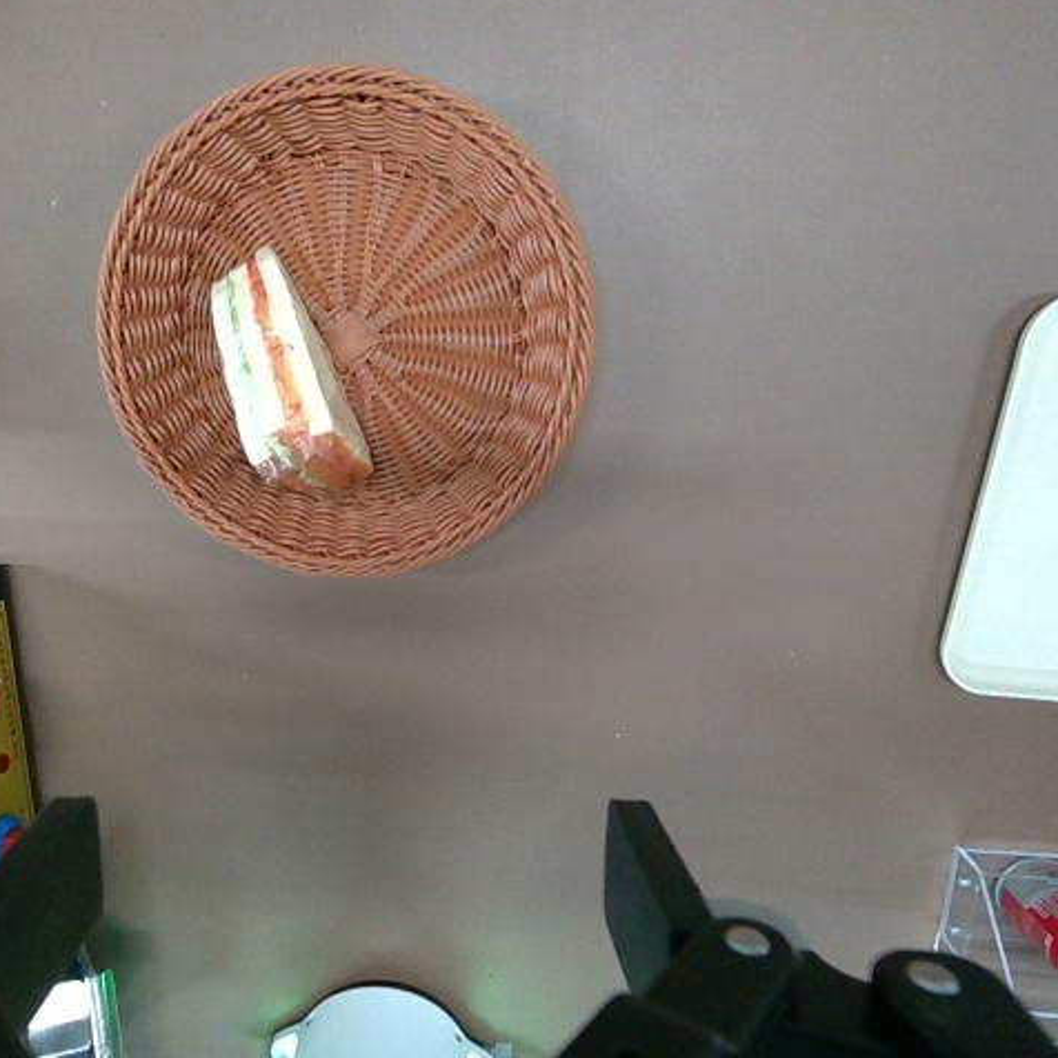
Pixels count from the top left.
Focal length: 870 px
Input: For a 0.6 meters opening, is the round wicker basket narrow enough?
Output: yes
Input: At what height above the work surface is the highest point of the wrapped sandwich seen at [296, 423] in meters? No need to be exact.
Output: 0.13 meters
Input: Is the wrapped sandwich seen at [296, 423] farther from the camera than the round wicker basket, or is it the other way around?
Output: the round wicker basket
